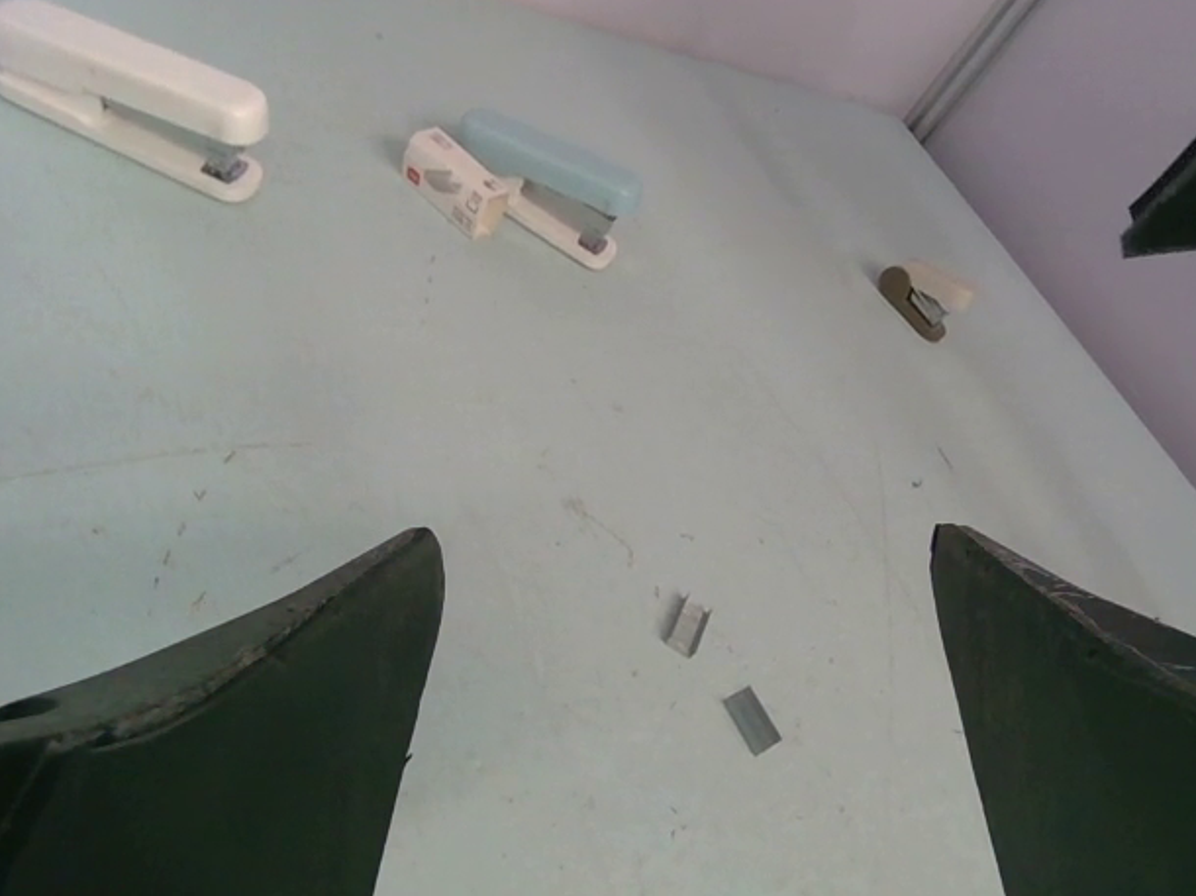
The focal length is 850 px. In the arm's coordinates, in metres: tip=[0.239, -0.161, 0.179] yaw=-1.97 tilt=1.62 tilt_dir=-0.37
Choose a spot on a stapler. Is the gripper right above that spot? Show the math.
Stapler: pixel (144, 100)
Spot straight below the gripper: (418, 841)
Gap right in the image ≈ -0.181 m
Gap up in the image ≈ 0.251 m
Image right, in the arm's axes = (cos(yaw), sin(yaw)) = (cos(-1.97), sin(-1.97)) = (-0.389, -0.921)
Image up, in the arm's axes = (-sin(yaw), cos(yaw)) = (0.921, -0.389)
Move = gap right * image right + gap up * image up = -0.181 * (-0.389, -0.921) + 0.251 * (0.921, -0.389) = (0.302, 0.069) m
Target = tip + move = (0.239, -0.161) + (0.302, 0.069) = (0.541, -0.092) m
Distance to move = sqrt(0.302^2 + 0.069^2) = 0.310 m
Lined up (within 0.02 m)? 0.310 >= 0.02, so no
